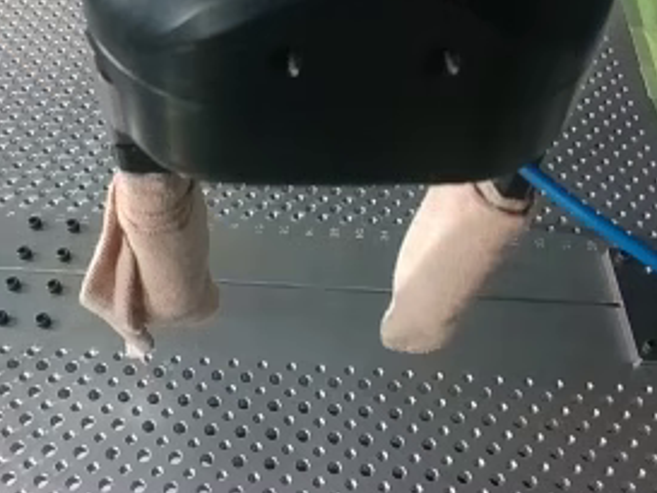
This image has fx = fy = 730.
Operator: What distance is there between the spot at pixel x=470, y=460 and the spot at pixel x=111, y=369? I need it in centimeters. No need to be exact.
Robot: 24 centimeters
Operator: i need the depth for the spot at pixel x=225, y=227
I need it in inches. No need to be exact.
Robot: 23 inches
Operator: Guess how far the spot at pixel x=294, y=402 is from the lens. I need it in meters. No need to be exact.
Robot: 0.48 meters
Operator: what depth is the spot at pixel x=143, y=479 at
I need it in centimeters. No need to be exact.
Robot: 44 centimeters
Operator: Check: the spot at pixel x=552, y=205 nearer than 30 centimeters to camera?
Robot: no
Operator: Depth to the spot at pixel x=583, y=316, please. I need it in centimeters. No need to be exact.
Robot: 55 centimeters
